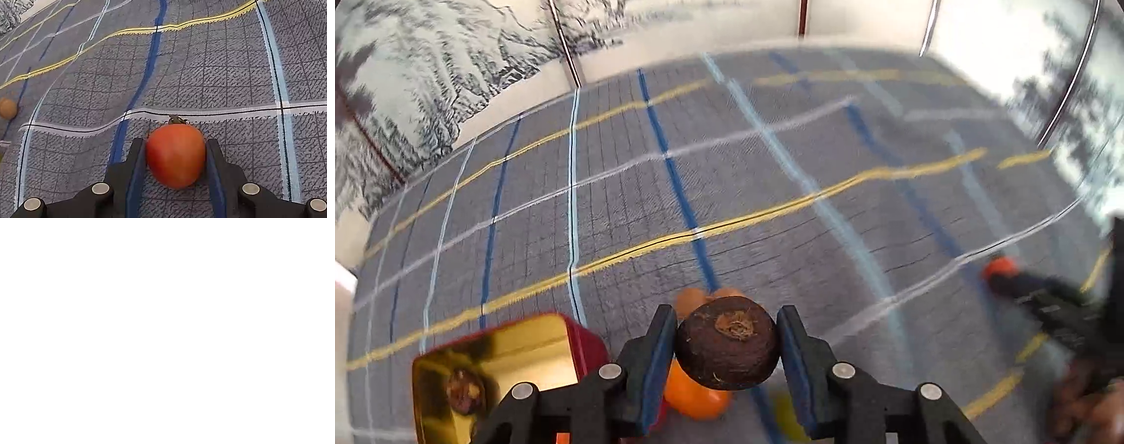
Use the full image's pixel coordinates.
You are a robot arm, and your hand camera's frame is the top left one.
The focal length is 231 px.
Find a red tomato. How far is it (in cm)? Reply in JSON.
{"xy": [175, 159], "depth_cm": 10.4}
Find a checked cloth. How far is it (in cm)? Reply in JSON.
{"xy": [322, 56], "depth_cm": 13.3}
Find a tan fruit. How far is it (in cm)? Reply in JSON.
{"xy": [7, 108], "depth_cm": 23.4}
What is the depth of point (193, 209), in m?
0.109
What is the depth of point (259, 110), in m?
0.131
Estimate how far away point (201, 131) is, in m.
0.137
